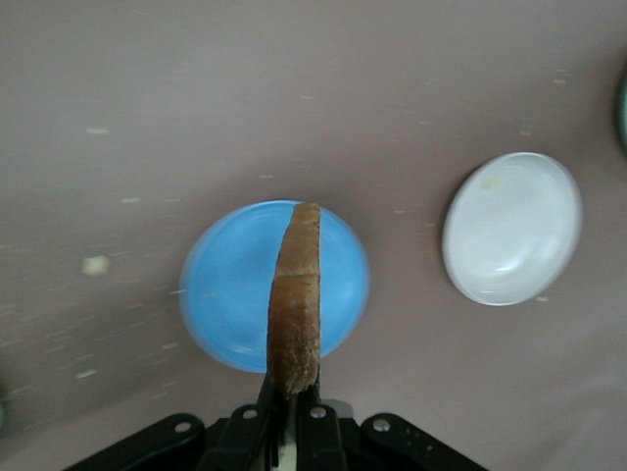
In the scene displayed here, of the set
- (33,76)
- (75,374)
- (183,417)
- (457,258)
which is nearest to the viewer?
(183,417)

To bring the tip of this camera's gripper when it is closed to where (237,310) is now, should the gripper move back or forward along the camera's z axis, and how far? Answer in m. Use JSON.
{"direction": "forward", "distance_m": 0.264}

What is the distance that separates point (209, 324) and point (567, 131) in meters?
0.509

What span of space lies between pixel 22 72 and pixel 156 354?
30.0 cm

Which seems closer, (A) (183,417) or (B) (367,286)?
(A) (183,417)

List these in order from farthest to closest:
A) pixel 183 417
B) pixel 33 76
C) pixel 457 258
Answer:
pixel 457 258
pixel 33 76
pixel 183 417

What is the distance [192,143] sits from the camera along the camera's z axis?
38.1 cm

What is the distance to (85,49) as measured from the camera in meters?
0.339

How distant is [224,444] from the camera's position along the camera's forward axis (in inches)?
3.82

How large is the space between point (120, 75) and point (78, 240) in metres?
0.165

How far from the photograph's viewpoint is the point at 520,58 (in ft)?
1.484

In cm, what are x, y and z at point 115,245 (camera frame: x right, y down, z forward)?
(-20.5, 0.6, 38.4)

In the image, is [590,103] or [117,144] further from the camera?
[590,103]

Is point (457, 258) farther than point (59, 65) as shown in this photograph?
Yes

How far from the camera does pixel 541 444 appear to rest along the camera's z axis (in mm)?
619

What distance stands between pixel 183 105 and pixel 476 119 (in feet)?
1.099

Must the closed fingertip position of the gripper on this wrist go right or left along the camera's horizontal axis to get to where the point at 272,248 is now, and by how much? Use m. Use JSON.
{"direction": "left", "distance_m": 0.038}

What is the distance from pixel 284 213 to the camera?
0.409m

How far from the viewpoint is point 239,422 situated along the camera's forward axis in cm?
11.2

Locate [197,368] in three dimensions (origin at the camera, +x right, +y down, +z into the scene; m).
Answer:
(-0.138, 0.149, 0.438)

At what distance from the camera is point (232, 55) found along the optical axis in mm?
372

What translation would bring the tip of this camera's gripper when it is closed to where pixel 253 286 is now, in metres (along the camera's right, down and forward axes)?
(-0.061, -0.010, 0.263)

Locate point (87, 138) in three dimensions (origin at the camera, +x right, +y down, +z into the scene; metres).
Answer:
(-0.216, -0.095, 0.356)

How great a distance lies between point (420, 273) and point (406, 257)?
0.032 meters

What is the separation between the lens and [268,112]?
1.292ft

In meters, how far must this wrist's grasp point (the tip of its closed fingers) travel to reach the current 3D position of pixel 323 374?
0.338

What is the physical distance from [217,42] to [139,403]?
1.304 ft
